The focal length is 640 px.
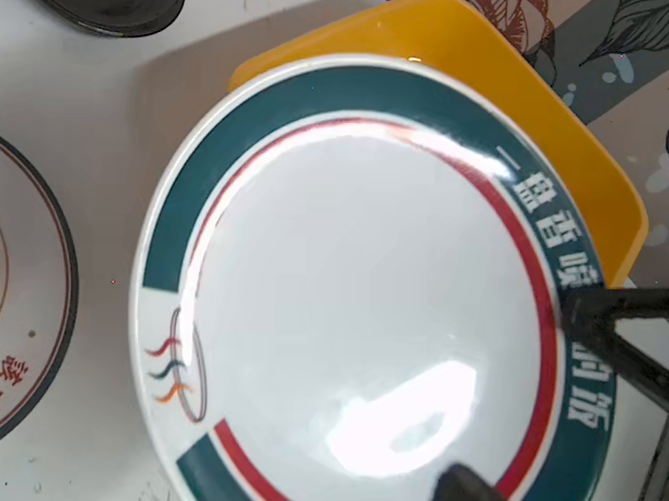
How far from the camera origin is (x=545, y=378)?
0.28 metres

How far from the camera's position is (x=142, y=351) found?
20.5cm

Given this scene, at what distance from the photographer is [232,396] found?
0.23m

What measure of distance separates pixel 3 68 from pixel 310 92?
237 millimetres

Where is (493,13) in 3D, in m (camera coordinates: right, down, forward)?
(0.157, -0.233, 0.720)

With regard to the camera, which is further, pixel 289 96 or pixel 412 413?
pixel 412 413

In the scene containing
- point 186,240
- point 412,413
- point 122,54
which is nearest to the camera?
point 186,240

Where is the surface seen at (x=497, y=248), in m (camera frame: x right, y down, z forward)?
(0.058, -0.003, 0.285)

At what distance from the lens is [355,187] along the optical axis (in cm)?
26.2

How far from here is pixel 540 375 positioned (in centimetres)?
28.5

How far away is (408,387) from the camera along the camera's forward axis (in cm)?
27.2

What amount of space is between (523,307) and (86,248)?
220 millimetres

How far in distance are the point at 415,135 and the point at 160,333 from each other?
0.13m

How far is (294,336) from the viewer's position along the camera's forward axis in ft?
0.82

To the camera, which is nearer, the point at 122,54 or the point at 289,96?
the point at 289,96

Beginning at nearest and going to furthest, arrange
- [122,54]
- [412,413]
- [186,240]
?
[186,240], [412,413], [122,54]

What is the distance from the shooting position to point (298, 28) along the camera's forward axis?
58.1 cm

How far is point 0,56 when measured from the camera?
1.199 ft

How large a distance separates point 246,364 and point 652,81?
575mm

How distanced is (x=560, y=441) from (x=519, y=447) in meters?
0.01

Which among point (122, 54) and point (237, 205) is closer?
point (237, 205)

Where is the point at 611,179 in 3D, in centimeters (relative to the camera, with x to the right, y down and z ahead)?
(21.6, -6.3, 63.0)

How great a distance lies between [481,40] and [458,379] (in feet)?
1.39
